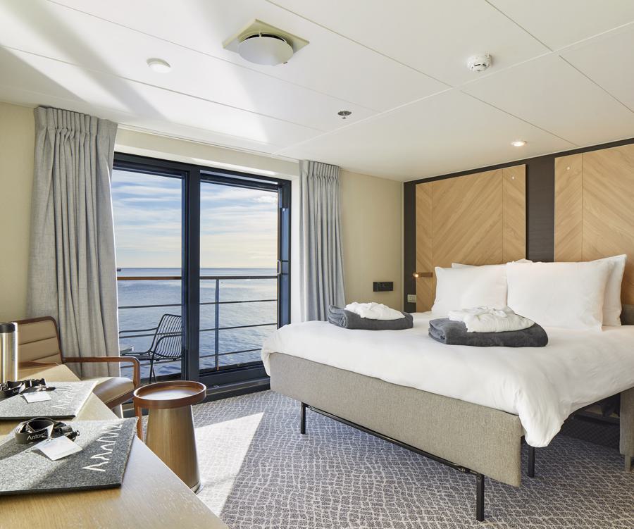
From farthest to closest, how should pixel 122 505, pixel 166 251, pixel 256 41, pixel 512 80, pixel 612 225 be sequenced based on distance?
pixel 166 251 > pixel 612 225 > pixel 512 80 > pixel 256 41 > pixel 122 505

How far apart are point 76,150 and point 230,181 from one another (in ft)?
5.02

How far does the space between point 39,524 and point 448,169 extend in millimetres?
4674

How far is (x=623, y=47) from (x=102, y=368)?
3740mm

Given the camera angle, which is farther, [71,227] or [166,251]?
[166,251]

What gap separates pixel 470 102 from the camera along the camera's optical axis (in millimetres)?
2865

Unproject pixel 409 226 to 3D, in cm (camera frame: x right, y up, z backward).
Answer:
(114, 47, -539)

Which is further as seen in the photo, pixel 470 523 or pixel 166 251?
pixel 166 251

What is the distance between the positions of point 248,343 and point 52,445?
23.1ft

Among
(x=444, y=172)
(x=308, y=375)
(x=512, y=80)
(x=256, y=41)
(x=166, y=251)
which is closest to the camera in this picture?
(x=256, y=41)

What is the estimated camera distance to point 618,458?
2861mm

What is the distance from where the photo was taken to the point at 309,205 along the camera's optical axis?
14.8 feet

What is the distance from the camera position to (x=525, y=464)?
108 inches

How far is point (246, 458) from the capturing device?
281 centimetres

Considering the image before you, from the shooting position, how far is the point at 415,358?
7.95 ft

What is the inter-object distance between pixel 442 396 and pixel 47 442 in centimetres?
181

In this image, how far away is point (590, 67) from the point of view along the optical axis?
2.38 m

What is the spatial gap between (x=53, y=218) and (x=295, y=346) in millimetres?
1935

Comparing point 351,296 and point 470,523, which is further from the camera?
point 351,296

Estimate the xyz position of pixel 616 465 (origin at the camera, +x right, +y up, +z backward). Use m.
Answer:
(1.89, -1.27, -2.76)

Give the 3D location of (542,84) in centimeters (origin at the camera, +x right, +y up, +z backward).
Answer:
(133, 106, -258)

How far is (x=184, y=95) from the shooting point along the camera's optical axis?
9.23ft

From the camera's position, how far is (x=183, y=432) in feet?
7.67
